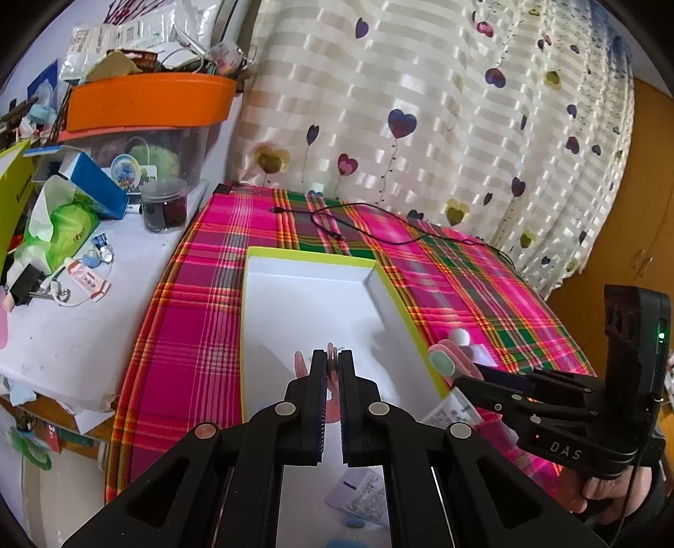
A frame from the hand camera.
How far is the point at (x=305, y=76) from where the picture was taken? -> ~335 mm
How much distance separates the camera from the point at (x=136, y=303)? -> ~199 mm
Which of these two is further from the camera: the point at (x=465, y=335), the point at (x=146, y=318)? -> the point at (x=465, y=335)
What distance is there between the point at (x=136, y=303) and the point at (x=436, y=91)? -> ~622 mm
